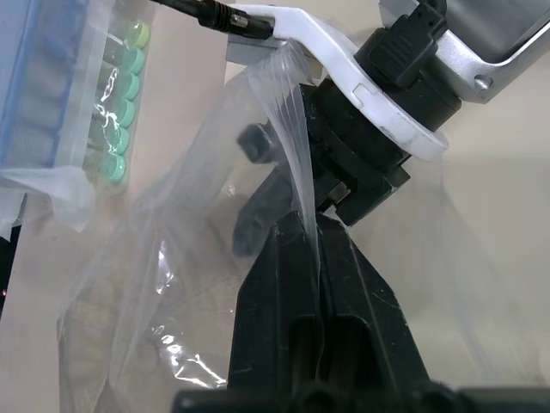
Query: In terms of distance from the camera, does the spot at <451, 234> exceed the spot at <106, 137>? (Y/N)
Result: N
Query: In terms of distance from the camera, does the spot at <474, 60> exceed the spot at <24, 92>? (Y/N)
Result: N
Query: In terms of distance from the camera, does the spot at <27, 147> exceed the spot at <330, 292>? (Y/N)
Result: Y
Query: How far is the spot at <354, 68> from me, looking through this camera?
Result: 103 mm
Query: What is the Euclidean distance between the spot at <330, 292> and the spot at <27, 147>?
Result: 356 mm
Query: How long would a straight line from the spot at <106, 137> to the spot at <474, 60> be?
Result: 368 mm
